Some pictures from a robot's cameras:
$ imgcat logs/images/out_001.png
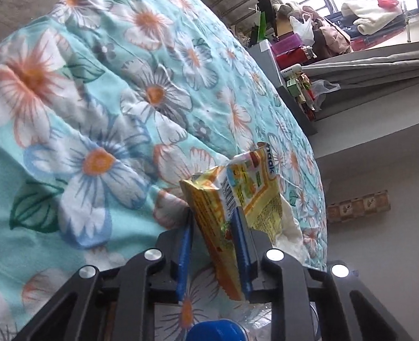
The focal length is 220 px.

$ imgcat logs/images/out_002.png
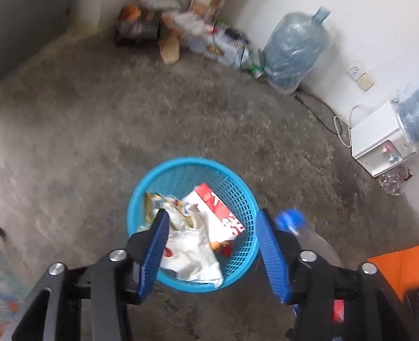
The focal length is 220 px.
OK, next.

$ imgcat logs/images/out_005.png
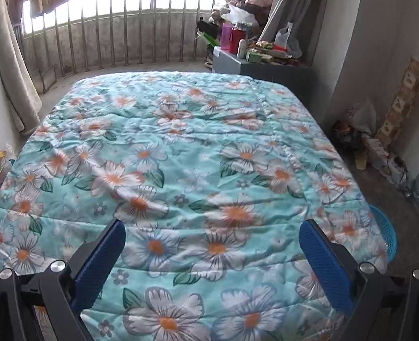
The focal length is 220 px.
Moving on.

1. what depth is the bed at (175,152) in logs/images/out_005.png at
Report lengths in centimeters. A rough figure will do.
About 31 centimetres
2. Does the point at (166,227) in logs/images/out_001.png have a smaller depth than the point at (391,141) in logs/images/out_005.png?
Yes
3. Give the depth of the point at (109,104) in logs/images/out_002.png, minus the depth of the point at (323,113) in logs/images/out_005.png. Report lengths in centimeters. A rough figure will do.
-65 centimetres
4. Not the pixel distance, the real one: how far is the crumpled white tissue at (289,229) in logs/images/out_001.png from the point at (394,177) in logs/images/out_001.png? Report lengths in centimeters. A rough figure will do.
About 179 centimetres
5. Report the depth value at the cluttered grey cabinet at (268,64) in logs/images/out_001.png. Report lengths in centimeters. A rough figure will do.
About 92 centimetres
